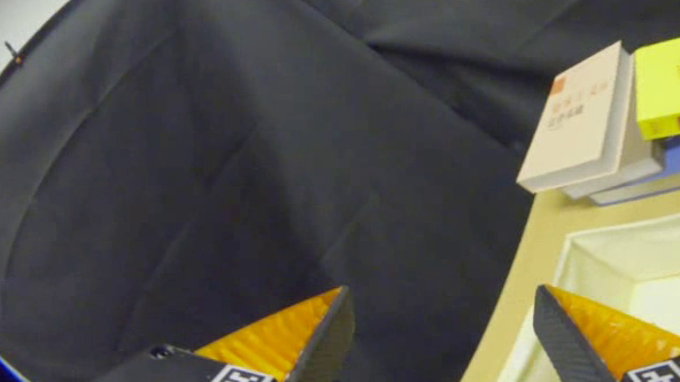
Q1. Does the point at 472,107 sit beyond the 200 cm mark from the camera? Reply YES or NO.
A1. NO

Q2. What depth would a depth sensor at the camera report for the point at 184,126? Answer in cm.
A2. 99.3 cm

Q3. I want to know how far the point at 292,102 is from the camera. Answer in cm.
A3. 100.5 cm

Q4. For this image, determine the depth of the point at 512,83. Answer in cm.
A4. 85.4 cm

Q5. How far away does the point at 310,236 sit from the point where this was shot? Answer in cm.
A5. 97.9 cm

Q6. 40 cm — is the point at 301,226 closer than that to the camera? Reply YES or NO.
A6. NO

